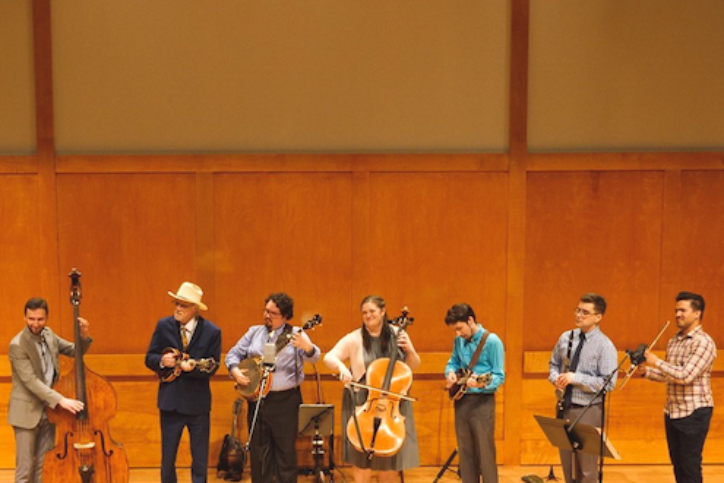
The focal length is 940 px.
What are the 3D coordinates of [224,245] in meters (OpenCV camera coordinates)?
(-1.18, 0.03, 7.97)

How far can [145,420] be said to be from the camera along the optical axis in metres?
7.84

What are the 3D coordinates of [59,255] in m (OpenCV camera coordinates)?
(-2.58, 0.11, 7.78)

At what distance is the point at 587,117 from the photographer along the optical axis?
8372 millimetres

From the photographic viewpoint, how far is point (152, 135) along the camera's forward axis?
26.2 feet

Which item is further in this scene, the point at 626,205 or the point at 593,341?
the point at 626,205

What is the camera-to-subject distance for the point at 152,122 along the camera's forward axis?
799cm

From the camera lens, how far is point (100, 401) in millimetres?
5996

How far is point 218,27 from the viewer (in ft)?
26.4

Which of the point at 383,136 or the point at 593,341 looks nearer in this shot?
the point at 593,341

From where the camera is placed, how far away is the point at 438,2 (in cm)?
823

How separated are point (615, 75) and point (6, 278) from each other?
17.9ft

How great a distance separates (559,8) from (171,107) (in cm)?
338

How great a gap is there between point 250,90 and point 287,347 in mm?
2593

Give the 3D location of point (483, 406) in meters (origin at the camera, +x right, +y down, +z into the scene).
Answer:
(0.83, 1.14, 6.52)

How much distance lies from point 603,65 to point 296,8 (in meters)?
2.65

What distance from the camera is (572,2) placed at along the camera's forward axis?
834cm

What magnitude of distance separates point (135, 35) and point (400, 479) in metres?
4.31

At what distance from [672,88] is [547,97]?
106 centimetres

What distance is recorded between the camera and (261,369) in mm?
6394

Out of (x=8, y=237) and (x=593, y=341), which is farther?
(x=8, y=237)
